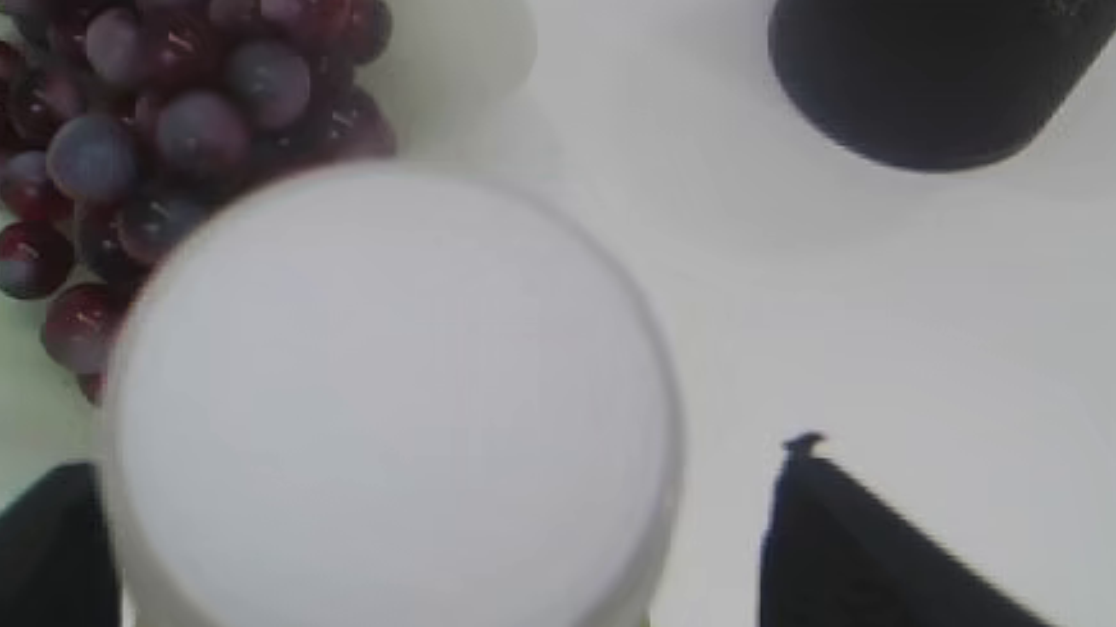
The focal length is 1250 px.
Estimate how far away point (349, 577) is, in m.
0.07
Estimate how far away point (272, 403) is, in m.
0.08
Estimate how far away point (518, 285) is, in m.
0.09
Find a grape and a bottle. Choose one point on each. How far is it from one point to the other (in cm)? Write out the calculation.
Grape: pixel (31, 254), depth ≈ 28.5 cm
Bottle: pixel (395, 426), depth ≈ 8.0 cm
Difference in the image plane ≈ 8.5 cm
Depth difference = 28.5 − 8.0 = 20.5 cm
Distance = √(difference in the image plane² + depth difference²) = √(8.5² + 20.5²) = 22.2 cm
